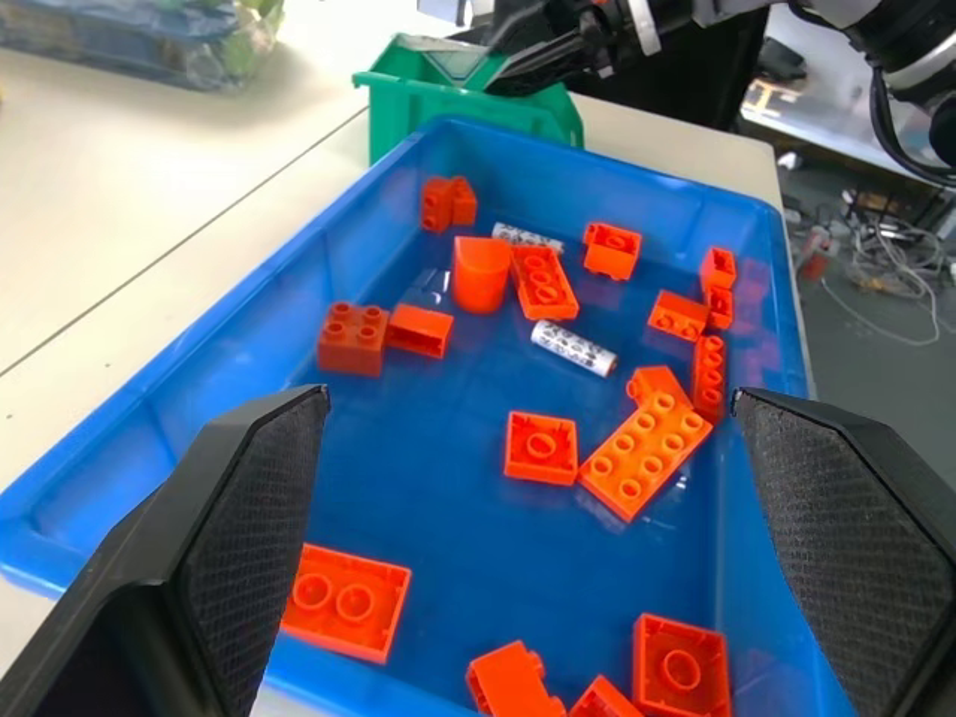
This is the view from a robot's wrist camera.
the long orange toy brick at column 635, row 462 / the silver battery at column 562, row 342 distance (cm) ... 7.9
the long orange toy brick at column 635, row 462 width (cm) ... 2.8
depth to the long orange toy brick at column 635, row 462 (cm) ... 24.8
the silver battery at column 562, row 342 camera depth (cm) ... 30.2
